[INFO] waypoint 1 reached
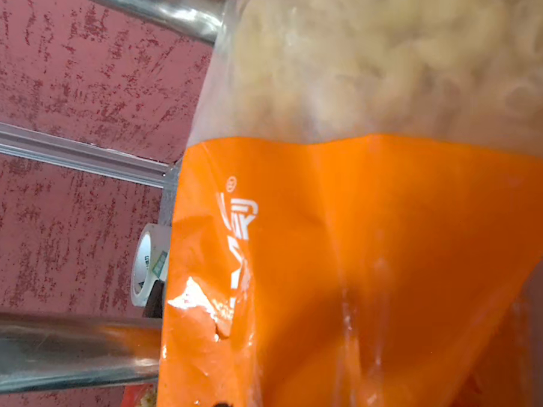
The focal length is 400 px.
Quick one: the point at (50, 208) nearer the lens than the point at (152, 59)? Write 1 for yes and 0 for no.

0

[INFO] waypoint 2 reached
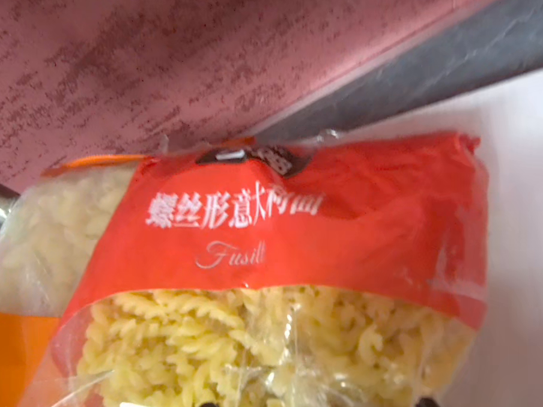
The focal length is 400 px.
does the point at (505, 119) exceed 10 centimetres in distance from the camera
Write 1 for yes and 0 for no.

1

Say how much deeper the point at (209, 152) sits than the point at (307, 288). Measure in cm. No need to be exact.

Roughly 5 centimetres

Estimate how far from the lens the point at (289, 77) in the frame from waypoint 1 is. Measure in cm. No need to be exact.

Roughly 11 centimetres

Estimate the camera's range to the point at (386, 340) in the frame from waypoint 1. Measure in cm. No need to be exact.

Roughly 7 centimetres

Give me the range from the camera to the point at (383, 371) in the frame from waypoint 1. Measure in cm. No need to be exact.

Roughly 7 centimetres

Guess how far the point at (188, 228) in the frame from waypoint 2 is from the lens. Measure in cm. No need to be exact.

Roughly 15 centimetres

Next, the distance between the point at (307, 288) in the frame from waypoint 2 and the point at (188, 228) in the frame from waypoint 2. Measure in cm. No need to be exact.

Roughly 5 centimetres

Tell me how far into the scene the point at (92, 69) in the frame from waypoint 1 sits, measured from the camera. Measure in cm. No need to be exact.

Roughly 50 centimetres

